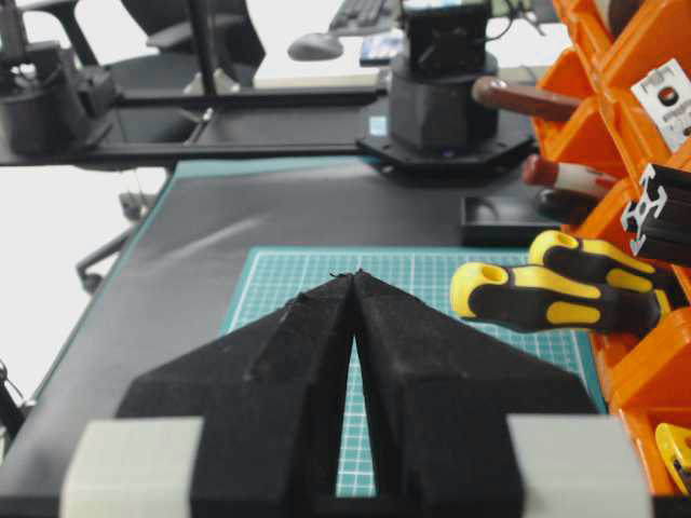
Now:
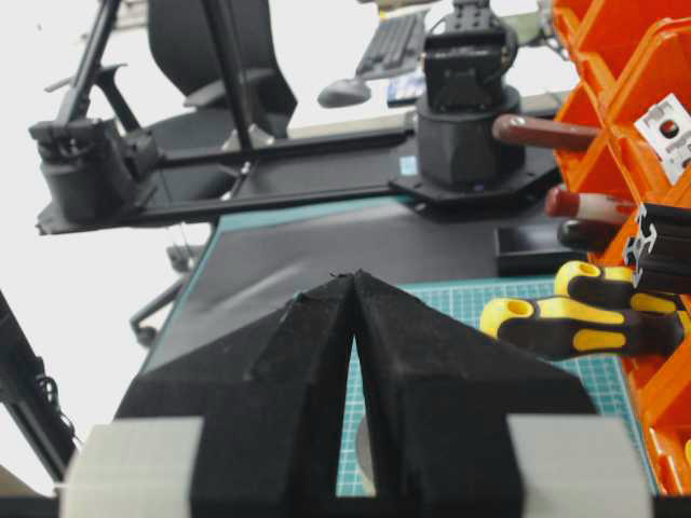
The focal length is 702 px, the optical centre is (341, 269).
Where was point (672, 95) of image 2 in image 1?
[673, 60]
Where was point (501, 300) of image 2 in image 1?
[474, 264]
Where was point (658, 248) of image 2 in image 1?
[666, 213]
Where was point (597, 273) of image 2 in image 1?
[575, 245]
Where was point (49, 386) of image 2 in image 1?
out of view
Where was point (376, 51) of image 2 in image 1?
[351, 7]
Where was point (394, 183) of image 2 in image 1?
[362, 143]
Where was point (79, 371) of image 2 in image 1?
[18, 315]
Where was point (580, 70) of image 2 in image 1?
[572, 32]
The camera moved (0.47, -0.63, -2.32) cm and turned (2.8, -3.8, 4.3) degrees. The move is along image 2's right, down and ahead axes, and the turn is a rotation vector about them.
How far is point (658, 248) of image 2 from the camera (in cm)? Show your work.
In image 1: (666, 213)
Lens distortion: small
Without the rotation = (666, 213) rotated by (-2.8, 3.8, -4.3) degrees = (719, 219)
Parallax in x = 719 - 658 = 61 px
Pixels from centre = 719 - 341 = 378 px
Depth = (focal length * move right - pixels from centre * move ahead) / parallax = (702 * 0.47 - 378 * (-2.32)) / 61 = (329.94 - (-876.96)) / 61 = 1206.9 / 61 = 19.8 cm
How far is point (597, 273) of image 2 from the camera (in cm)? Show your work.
In image 1: (575, 245)
Lens distortion: small
Without the rotation = (575, 245) rotated by (-2.8, 3.8, -4.3) degrees = (626, 259)
Parallax in x = 626 - 597 = 29 px
Pixels from centre = 626 - 341 = 285 px
Depth = (focal length * move right - pixels from centre * move ahead) / parallax = (702 * 0.47 - 285 * (-2.32)) / 29 = (329.94 - (-661.2)) / 29 = 991.14 / 29 = 34.2 cm
